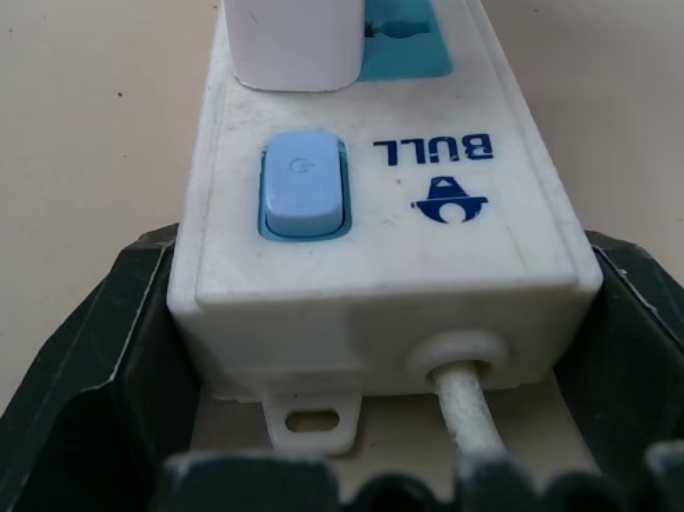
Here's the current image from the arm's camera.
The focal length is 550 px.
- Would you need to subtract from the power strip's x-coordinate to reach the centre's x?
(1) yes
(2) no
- (1)
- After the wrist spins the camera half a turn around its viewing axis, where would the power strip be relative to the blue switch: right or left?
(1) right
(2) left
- (2)
